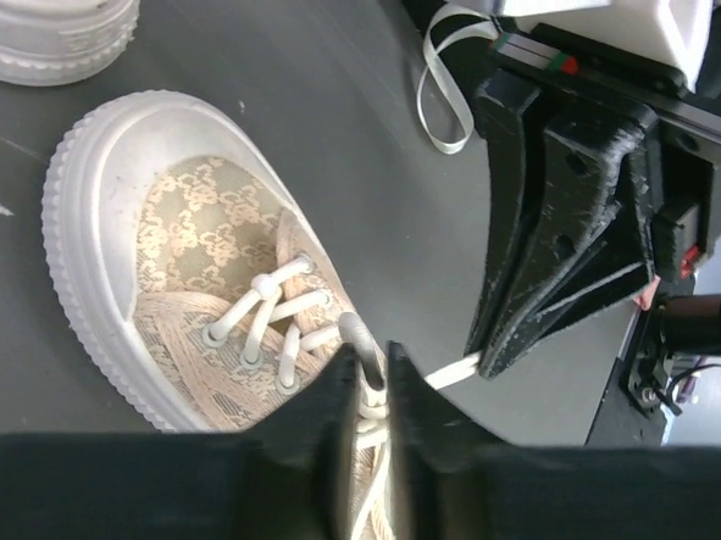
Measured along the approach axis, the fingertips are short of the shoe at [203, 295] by 27 mm.
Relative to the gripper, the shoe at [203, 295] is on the left.
